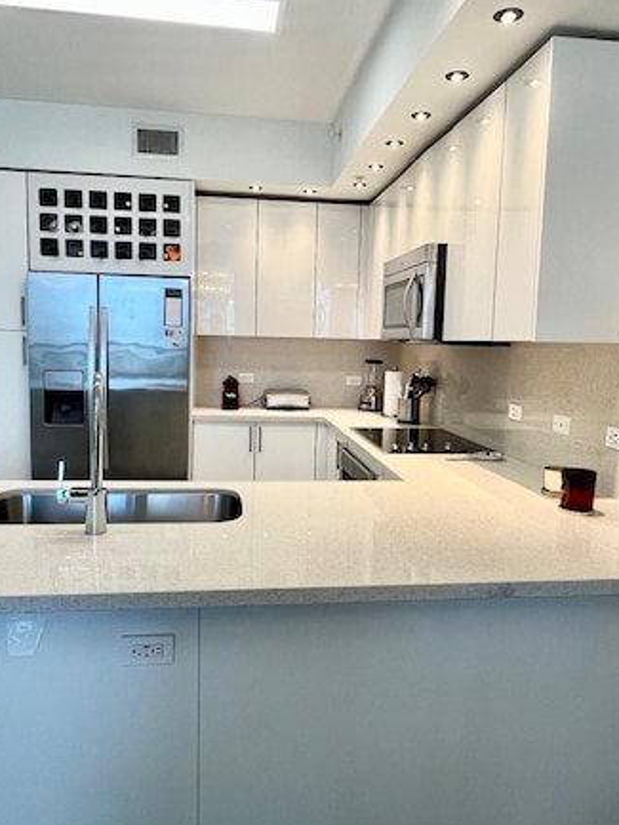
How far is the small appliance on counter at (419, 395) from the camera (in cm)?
366.0
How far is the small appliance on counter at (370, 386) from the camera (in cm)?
438.7
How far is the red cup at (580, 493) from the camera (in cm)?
177.2
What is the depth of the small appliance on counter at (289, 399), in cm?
413.7
